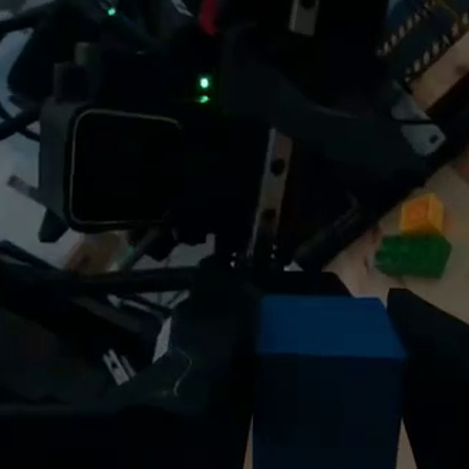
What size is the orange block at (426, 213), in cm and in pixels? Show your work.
Physical size ≈ 3.6 cm
Endpoints: (401, 213), (442, 213)
Size in pixels = 442 − 401 = 41 px
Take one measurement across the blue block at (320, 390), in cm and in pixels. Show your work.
Physical size ≈ 2.7 cm
Endpoints: (258, 387), (401, 394)
Size in pixels = √((401 − 258)² + (394 − 387)²) = 143 px
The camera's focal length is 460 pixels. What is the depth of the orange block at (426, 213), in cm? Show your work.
Depth = focal length × physical size ÷ size in pixels = 460 × 3.6 ÷ 41 = 40.4 cm
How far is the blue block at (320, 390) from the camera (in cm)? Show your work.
Depth = focal length × physical size ÷ size in pixels = 460 × 2.7 ÷ 143 = 8.7 cm
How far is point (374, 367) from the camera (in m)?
0.087
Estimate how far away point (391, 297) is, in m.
0.100
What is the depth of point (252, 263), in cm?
18.7
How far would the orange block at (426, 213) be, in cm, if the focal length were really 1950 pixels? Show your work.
Depth = focal length × physical size ÷ size in pixels = 1950 × 3.6 ÷ 41 = 171.2 cm
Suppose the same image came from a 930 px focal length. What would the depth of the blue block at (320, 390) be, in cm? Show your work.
Depth = focal length × physical size ÷ size in pixels = 930 × 2.7 ÷ 143 = 17.6 cm
